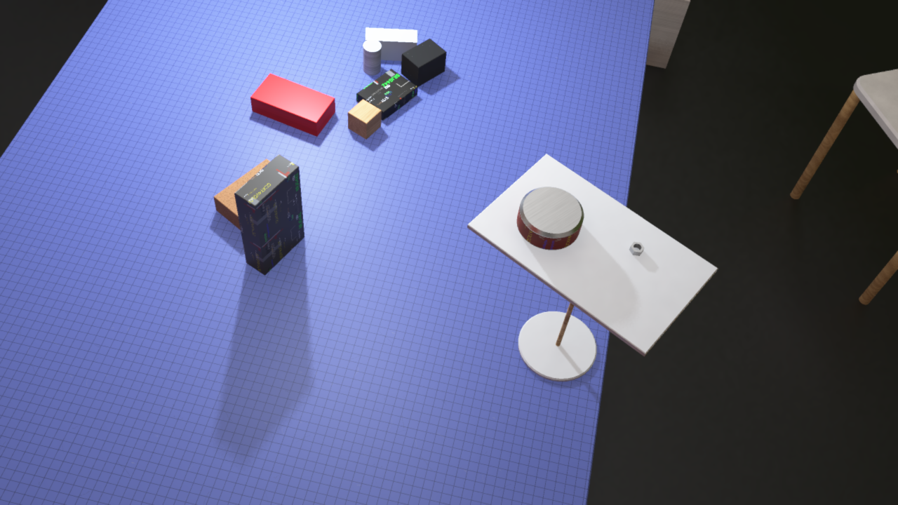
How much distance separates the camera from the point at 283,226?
1.43 metres

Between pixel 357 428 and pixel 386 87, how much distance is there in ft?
2.20

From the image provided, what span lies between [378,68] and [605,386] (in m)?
1.04

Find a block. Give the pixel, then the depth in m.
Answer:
(364, 119), 1.621 m

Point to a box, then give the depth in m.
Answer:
(423, 62), 1.704 m

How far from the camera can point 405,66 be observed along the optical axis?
172.7 centimetres

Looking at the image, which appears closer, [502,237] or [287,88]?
[502,237]

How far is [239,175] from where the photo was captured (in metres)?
1.58

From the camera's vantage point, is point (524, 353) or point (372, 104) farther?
point (372, 104)

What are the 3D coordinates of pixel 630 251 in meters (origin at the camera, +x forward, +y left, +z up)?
(1.215, -0.239, 0.001)

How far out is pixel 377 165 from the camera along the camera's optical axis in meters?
1.62

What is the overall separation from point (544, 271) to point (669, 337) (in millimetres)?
1326

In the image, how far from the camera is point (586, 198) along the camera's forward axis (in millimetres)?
1262

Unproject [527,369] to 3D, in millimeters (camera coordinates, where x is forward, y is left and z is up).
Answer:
(1407, -120, -178)

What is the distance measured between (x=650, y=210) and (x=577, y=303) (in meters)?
1.57

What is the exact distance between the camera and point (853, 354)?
7.971 feet

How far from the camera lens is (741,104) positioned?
2.94 metres

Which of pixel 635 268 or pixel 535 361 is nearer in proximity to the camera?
pixel 635 268

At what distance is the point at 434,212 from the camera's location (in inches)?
61.74
